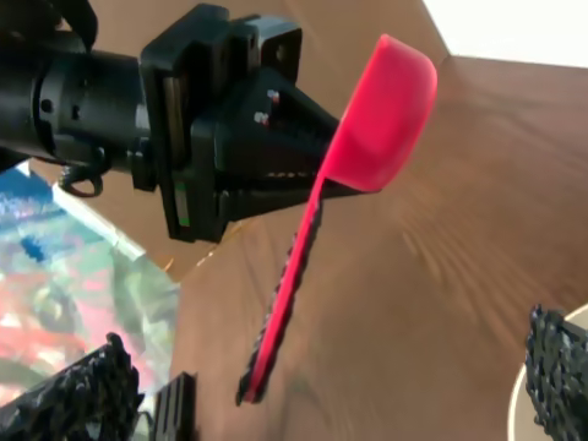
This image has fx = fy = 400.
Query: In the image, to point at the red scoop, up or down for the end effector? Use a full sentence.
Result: Per the wrist feed, pointing the jaws at the red scoop needs a move up.
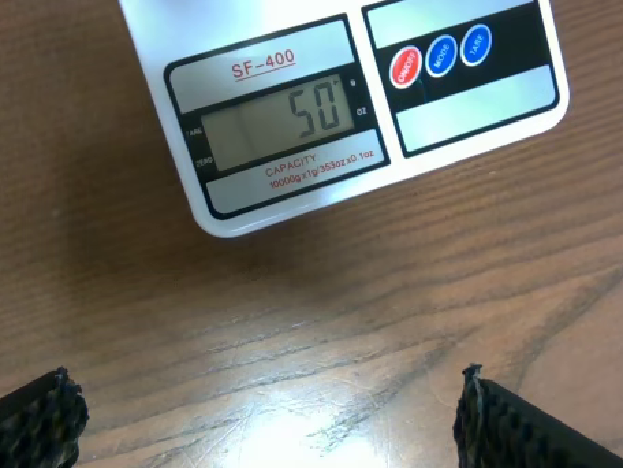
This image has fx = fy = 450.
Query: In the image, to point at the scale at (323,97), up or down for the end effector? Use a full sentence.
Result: Per the wrist feed, pointing the jaws at the scale needs a move up.
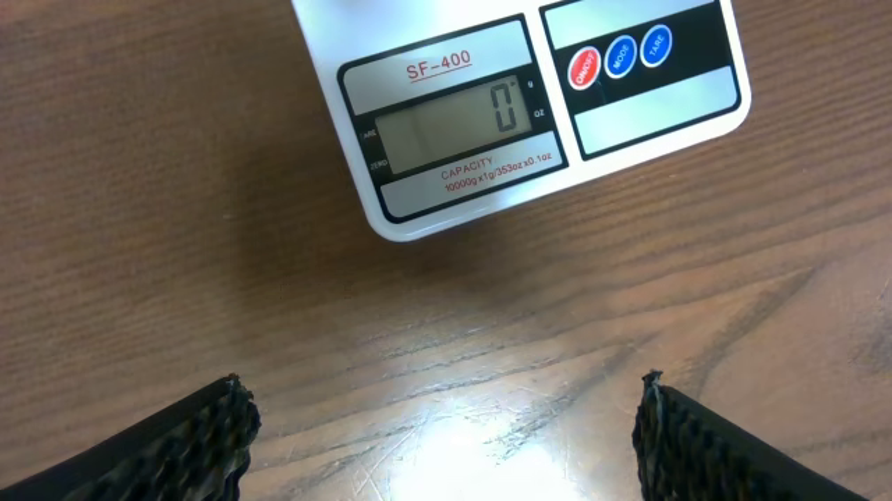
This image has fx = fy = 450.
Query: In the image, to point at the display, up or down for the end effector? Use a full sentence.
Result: Per the wrist feed, pointing the jaws at the display needs a move up.
